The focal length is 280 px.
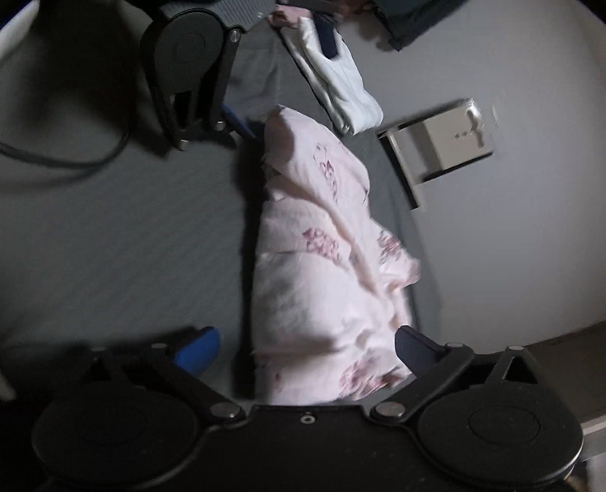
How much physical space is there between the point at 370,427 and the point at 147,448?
4.9cm

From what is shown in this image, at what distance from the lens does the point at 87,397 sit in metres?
0.048

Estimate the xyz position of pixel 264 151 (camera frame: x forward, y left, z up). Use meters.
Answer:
(0.213, 0.034, 0.090)

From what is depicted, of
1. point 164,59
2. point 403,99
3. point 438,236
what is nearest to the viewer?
point 164,59

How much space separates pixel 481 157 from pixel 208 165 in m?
1.604

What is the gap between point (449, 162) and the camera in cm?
134.2

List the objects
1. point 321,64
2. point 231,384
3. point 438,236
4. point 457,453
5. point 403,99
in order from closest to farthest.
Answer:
point 457,453
point 231,384
point 321,64
point 403,99
point 438,236

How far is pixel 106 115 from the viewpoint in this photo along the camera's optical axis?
0.108 m

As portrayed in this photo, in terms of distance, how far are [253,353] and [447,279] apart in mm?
1944

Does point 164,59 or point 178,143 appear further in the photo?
point 178,143

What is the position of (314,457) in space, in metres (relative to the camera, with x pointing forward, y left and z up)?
(0.045, -0.002, -0.039)

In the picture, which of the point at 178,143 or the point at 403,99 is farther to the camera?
the point at 403,99

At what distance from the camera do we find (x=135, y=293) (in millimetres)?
111

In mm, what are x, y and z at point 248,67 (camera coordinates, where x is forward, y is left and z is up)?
(226, 58, 194)

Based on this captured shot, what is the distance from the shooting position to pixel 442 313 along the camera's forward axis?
1.972 m

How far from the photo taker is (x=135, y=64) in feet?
0.402

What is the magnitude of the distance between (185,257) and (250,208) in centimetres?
6.5

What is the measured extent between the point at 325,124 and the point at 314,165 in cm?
18.6

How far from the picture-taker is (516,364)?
0.225 ft

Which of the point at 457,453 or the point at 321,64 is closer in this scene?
the point at 457,453

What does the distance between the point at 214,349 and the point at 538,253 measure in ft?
6.873

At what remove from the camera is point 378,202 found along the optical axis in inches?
16.90

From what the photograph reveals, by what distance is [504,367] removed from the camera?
0.218 ft
